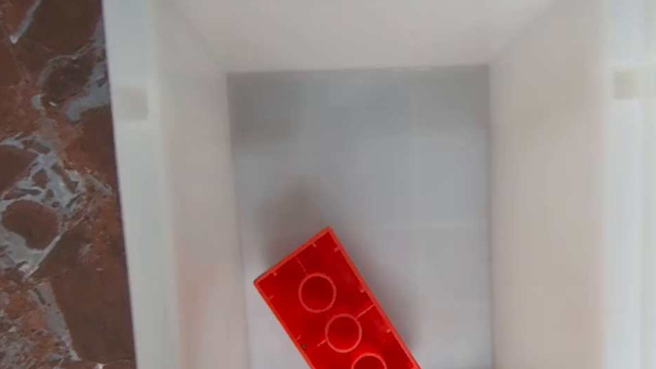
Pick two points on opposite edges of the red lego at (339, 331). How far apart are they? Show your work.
Physical size ≈ 3.0 cm
Endpoints: (303, 356), (378, 306)
Size in the image = sqrt((378 - 303)^2 + (356 - 306)^2) = 90 px
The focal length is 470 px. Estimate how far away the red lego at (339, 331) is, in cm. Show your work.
Depth = focal length * physical size / size in the image = 470 * 3.0 / 90 = 15.7 cm
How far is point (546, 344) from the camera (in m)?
0.14
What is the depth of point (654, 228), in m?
0.11
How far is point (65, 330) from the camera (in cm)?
18.1
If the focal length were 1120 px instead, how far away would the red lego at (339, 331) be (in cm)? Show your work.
Depth = focal length * physical size / size in the image = 1120 * 3.0 / 90 = 37.3 cm
